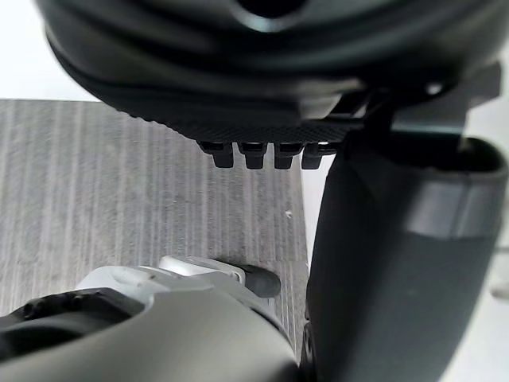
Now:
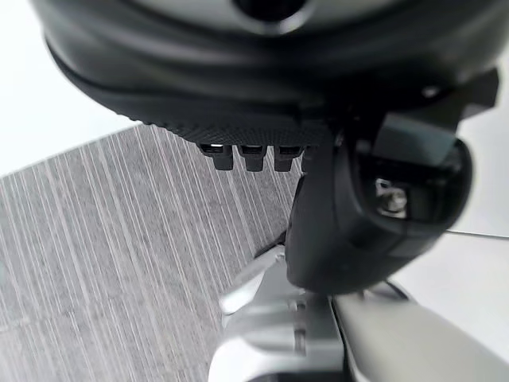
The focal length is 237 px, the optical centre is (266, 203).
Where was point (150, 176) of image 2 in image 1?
[123, 152]
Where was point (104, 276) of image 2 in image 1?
[23, 238]
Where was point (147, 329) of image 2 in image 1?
hidden
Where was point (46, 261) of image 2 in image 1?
out of view
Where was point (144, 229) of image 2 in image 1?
[93, 201]
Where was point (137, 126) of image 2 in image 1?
hidden
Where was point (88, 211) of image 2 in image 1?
[37, 163]
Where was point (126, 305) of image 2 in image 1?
[36, 278]
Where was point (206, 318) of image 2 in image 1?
hidden
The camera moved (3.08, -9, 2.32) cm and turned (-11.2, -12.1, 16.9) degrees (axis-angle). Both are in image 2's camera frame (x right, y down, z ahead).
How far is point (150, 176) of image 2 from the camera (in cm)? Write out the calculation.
Same point in image 1: (123, 152)
Lens distortion: small
With the camera's turn undone = (123, 152) rotated by (11.2, 12.1, -16.9) degrees = (165, 145)
Shift in y = 145 - 176 = -31 px
Pixels from centre = 145 - 203 = -58 px
Depth = (focal length * move down - pixels from centre * move ahead) / shift = (237 * (-9) - (-58) * 2.32) / (-31) = (-2133 - (-134.56)) / (-31) = -1998.44 / (-31) = 64.5 cm
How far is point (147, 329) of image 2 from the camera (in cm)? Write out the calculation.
Same point in image 1: hidden, so can't triangulate
Depth ≈ 63.0 cm
